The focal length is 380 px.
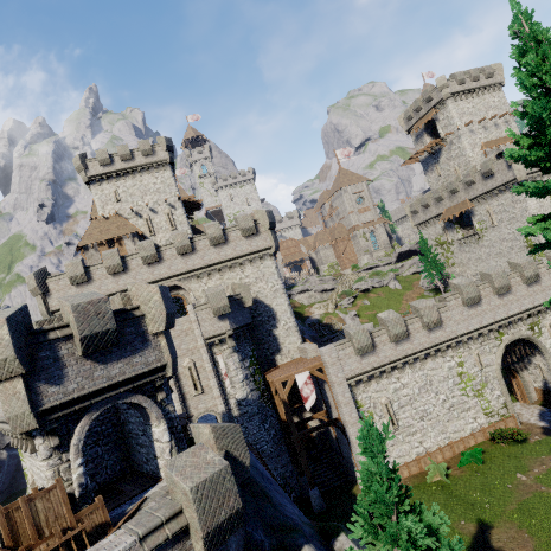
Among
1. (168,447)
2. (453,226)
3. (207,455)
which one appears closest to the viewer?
(207,455)

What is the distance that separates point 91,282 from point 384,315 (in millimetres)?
23873

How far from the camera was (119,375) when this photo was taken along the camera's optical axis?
13.5m

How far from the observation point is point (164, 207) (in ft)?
150

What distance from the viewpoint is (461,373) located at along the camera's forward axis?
102ft

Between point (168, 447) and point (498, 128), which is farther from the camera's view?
point (498, 128)

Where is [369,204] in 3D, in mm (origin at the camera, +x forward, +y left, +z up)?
(77074, -18271, 14086)

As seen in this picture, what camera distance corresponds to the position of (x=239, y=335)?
3036cm

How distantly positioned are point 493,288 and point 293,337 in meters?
16.8

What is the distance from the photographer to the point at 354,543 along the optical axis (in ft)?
49.5

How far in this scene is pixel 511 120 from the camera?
59783 mm

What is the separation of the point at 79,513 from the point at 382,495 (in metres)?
9.21

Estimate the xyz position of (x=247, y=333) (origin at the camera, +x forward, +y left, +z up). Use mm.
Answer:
(31243, 2465, -4822)

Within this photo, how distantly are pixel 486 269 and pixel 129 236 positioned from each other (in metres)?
35.4

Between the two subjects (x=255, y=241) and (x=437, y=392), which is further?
(x=255, y=241)

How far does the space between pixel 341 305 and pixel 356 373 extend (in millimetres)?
36306

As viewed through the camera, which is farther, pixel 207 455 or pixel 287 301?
pixel 287 301

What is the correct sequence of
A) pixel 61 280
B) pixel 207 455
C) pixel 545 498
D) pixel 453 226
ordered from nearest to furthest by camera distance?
pixel 207 455 < pixel 545 498 < pixel 61 280 < pixel 453 226

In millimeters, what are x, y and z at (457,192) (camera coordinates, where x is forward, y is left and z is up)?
(53343, -24434, 11186)

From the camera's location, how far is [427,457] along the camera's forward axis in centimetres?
2911

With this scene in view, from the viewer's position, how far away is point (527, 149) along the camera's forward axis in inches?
506

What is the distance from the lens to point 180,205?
151ft

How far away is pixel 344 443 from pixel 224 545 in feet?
70.5
